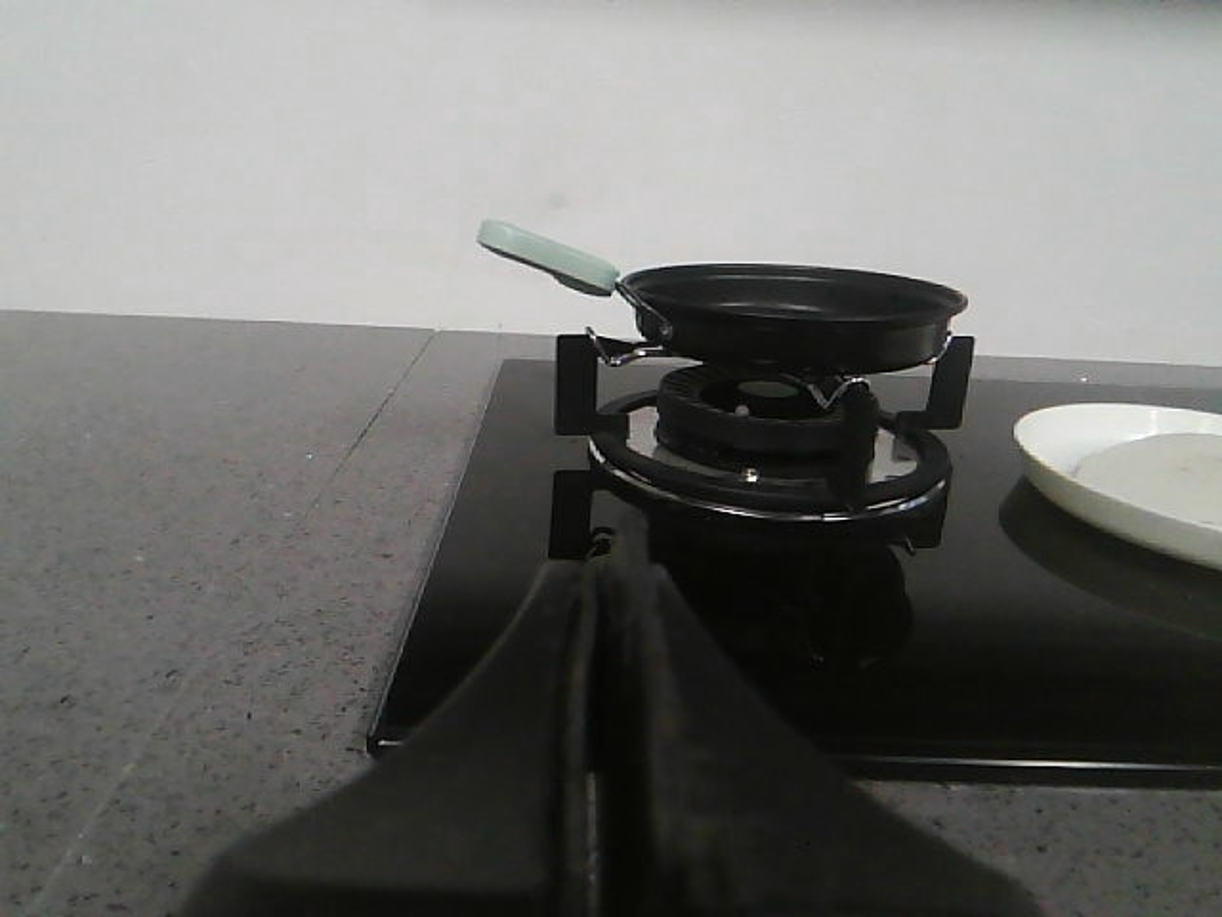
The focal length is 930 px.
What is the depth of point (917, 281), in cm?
47.2
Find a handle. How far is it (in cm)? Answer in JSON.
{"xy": [583, 272], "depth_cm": 37.6}
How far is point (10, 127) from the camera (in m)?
0.667
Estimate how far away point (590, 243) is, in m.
0.708
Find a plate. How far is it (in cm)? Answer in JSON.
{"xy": [1135, 469], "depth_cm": 46.8}
